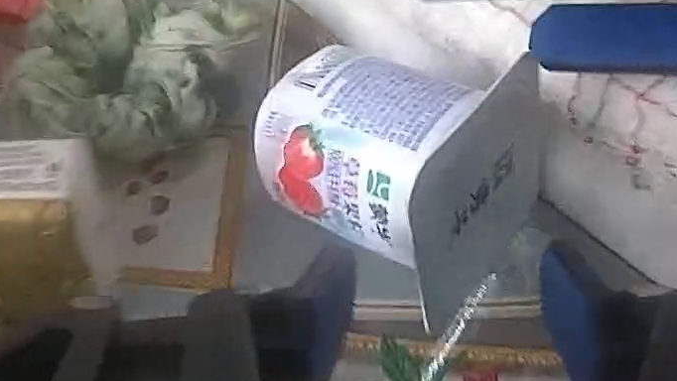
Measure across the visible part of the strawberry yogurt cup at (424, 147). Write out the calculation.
True span ≈ 8.0 cm
Edge pixels: (314, 54), (521, 230)
Apparent span = sqrt((521 - 314)^2 + (230 - 54)^2) = 272 px
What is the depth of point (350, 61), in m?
0.21
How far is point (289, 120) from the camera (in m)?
0.19
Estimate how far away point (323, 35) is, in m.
0.29
